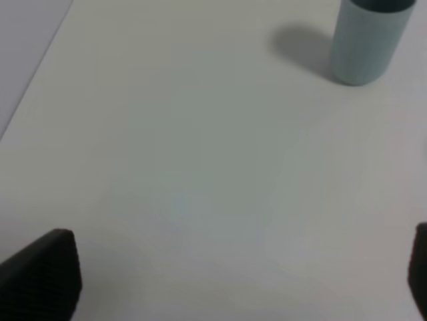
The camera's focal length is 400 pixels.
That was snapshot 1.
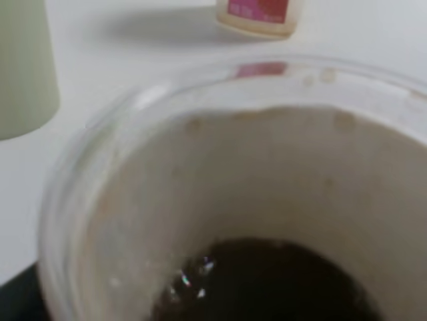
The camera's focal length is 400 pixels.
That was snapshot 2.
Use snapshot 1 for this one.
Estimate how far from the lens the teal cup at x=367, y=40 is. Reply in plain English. 372 millimeters from the camera.
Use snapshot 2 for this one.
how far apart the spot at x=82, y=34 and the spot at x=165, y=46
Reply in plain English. Just about 54 millimeters.
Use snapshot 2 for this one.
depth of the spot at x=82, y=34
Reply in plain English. Roughly 265 millimeters from the viewpoint.
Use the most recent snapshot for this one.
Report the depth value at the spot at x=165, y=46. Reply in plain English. 260 millimeters, roughly.
